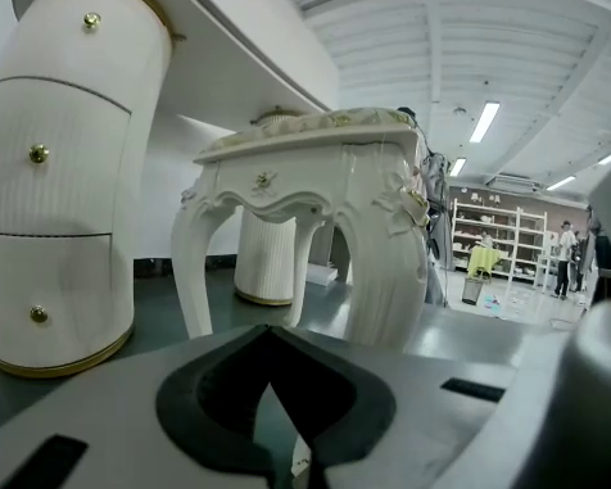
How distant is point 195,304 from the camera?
23.6cm

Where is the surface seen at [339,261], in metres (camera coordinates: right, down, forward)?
(0.342, 0.168, 1.963)

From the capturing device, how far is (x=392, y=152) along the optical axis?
0.425 feet

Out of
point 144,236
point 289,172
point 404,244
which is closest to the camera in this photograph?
point 404,244

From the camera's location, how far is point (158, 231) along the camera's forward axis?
66.8 centimetres

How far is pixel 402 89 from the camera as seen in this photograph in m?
2.419

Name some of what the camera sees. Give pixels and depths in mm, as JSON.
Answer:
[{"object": "stool", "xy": [334, 200], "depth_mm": 145}]

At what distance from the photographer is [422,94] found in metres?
2.416

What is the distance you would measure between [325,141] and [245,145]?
86 millimetres

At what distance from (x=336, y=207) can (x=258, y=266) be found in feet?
1.876

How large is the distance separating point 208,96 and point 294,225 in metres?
0.559

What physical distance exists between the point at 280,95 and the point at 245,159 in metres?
0.513

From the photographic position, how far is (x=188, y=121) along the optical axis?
665mm

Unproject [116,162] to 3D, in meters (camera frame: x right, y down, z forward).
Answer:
(-0.311, -0.136, 0.210)

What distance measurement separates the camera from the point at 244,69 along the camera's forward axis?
393mm

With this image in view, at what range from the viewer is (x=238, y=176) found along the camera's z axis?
0.194m

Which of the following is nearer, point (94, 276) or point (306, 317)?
point (94, 276)

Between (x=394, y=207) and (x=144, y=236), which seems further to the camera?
(x=144, y=236)
